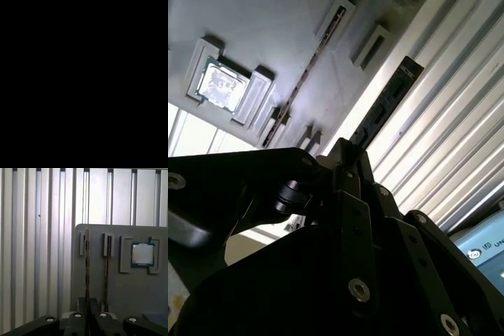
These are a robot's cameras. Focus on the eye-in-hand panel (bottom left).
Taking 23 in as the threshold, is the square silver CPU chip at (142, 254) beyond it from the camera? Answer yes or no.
No.
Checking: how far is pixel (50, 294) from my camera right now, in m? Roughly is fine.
I'd say 0.28 m.
